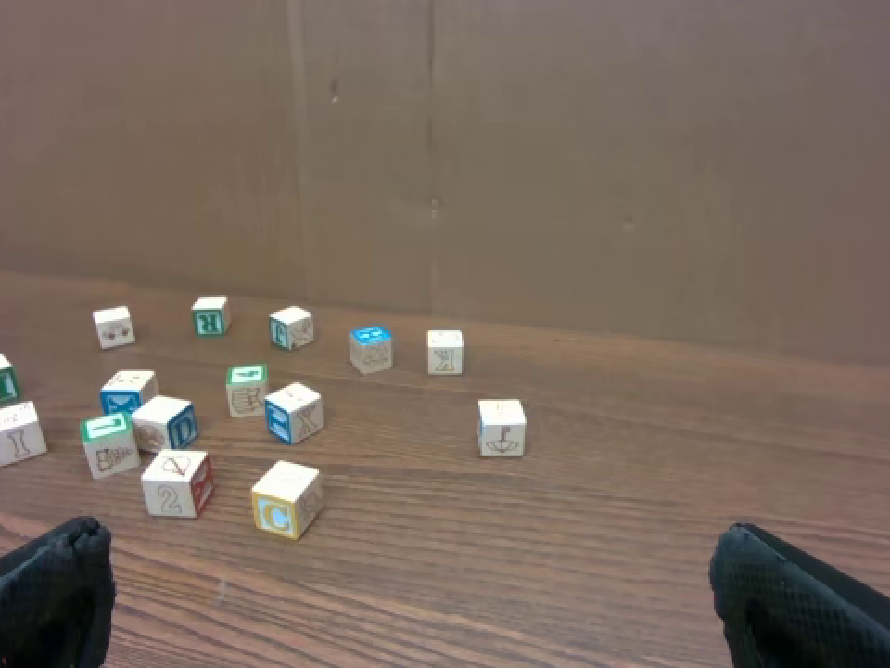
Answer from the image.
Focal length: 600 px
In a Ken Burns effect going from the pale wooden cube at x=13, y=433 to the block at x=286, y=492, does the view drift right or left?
right

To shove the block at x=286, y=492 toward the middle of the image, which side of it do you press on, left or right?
left

